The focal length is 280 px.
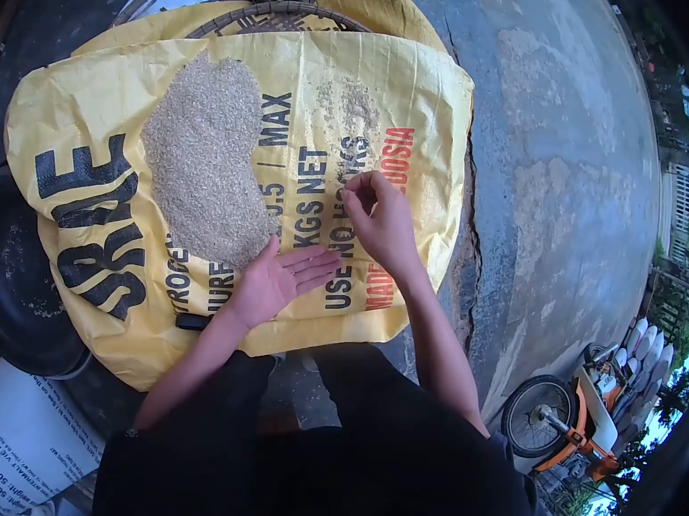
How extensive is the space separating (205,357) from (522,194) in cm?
115.4

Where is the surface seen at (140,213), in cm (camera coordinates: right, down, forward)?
(-28.4, -6.5, 30.4)

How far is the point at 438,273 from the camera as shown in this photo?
473 millimetres

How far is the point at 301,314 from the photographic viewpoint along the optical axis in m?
0.441

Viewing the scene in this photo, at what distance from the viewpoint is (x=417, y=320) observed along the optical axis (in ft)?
1.135

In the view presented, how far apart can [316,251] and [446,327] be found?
0.218m

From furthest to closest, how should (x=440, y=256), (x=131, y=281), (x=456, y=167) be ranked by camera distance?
(x=440, y=256) → (x=456, y=167) → (x=131, y=281)

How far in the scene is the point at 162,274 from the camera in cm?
36.4

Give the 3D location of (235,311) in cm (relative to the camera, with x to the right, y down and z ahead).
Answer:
(-15.7, 7.8, 37.1)

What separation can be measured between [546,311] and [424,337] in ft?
4.527

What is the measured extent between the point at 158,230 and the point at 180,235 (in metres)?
0.037

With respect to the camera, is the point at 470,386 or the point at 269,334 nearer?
the point at 470,386

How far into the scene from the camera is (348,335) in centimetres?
45.0

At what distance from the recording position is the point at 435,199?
42.4cm

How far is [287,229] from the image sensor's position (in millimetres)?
412

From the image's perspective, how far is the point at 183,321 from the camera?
0.393m

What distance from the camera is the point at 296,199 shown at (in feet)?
1.285

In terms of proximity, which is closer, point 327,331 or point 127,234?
point 127,234

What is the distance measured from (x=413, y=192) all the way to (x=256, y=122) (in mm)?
259

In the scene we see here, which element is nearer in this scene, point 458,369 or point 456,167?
point 458,369

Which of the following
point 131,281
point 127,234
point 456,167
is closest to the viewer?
point 127,234

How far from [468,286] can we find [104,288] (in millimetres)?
802

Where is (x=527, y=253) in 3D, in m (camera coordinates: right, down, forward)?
(0.816, -0.022, 1.024)
